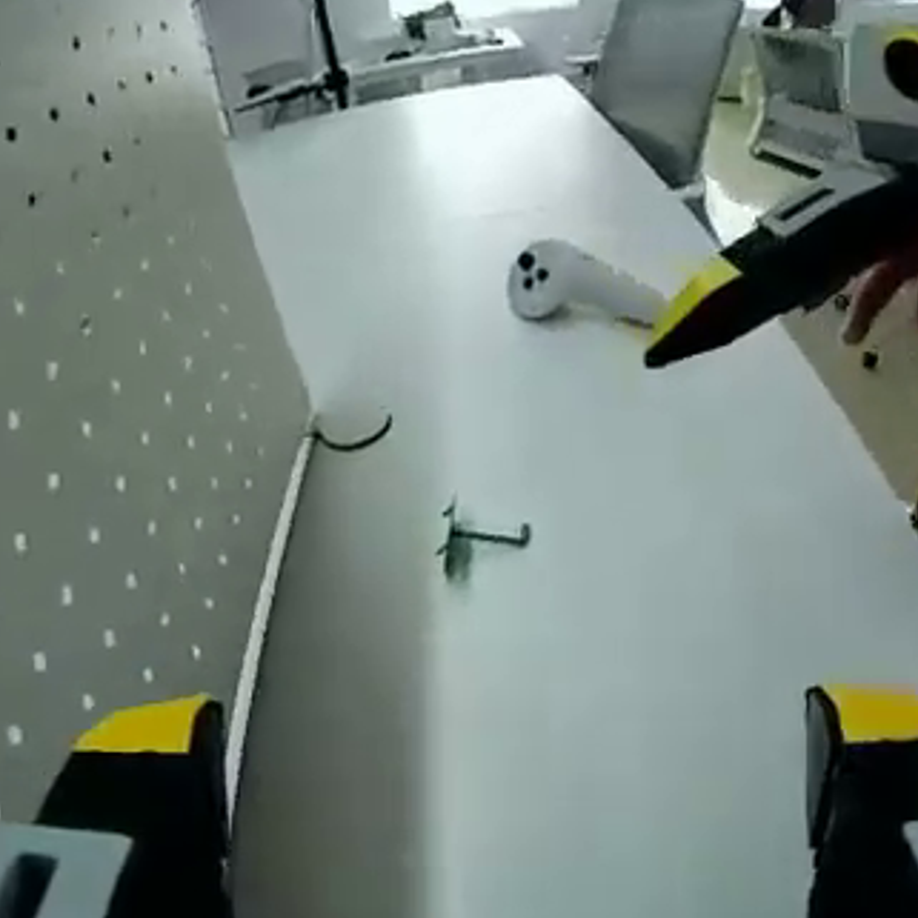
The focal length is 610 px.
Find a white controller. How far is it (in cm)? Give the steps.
Position in the image: (550, 278)
Edge pixels: (510, 278), (645, 285)
Apparent size = √((645 − 510)² + (285 − 278)²) = 135 px
Physical size ≈ 10.8 cm
Distance = focal length × physical size ÷ apparent size = 610 × 10.8 ÷ 135 = 48.8 cm
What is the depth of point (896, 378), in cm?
147.3
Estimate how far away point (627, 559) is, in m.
0.297
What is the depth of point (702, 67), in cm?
84.3
